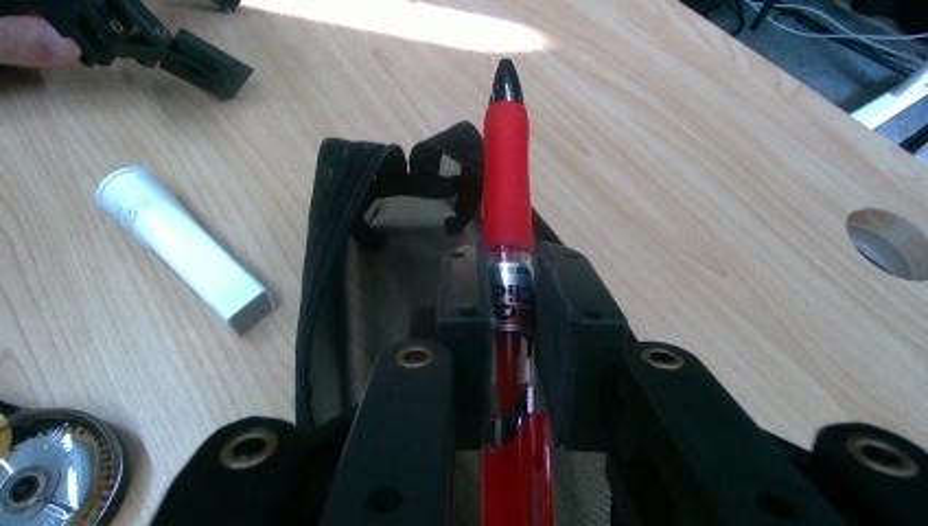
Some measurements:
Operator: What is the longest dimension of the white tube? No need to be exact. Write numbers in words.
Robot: Four inches
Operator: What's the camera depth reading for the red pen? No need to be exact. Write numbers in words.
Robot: Five inches
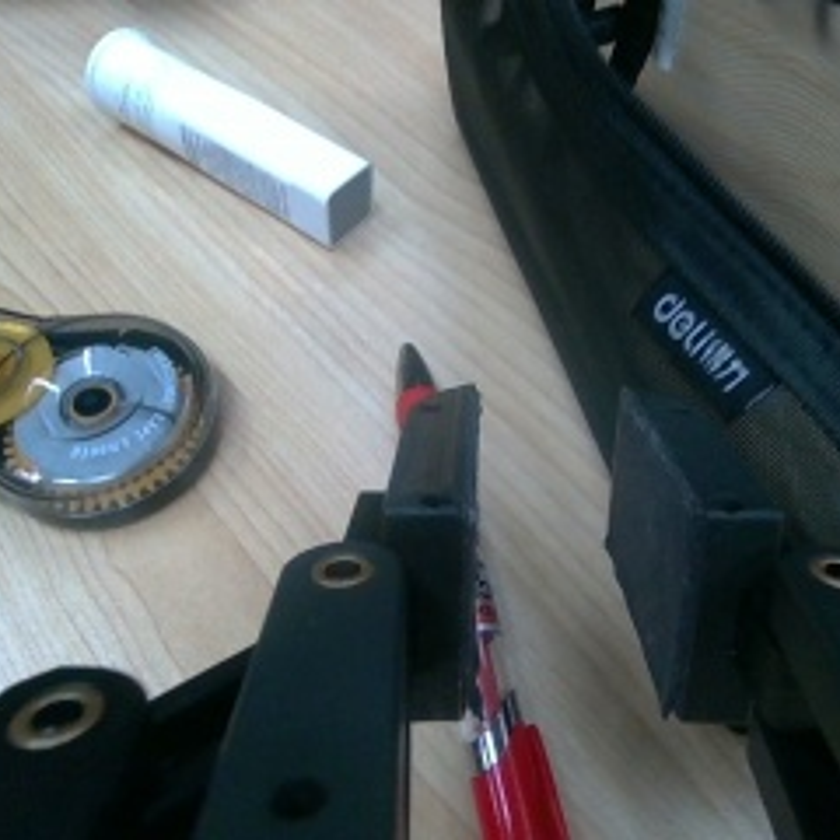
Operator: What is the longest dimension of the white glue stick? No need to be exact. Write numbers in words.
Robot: Four inches
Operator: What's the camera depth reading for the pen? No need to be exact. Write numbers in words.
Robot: Five inches
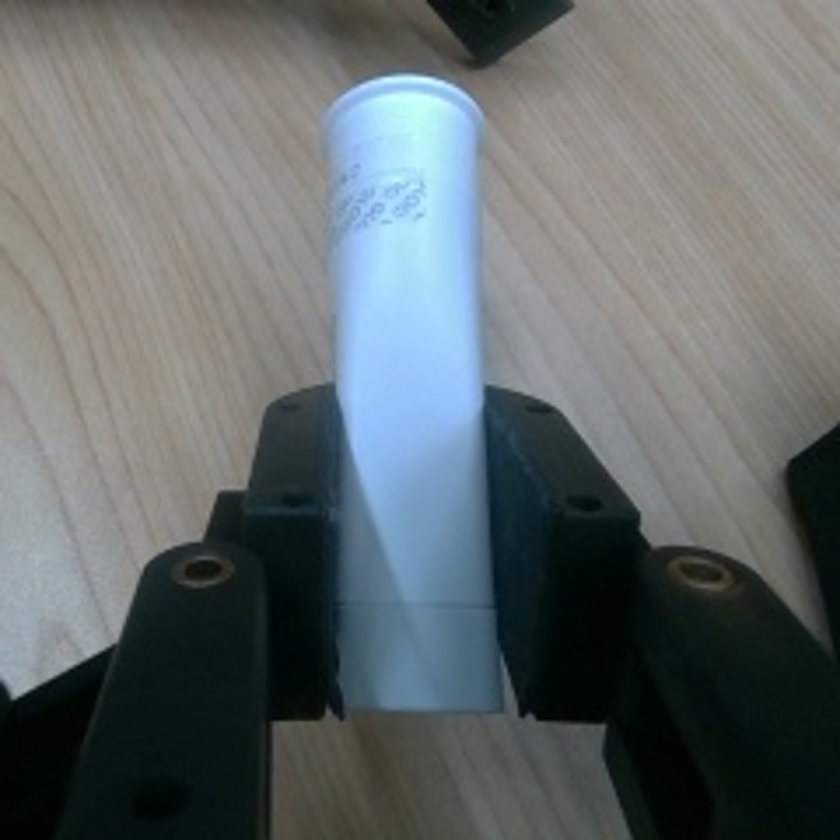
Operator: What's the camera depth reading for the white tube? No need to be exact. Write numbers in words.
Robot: Four inches
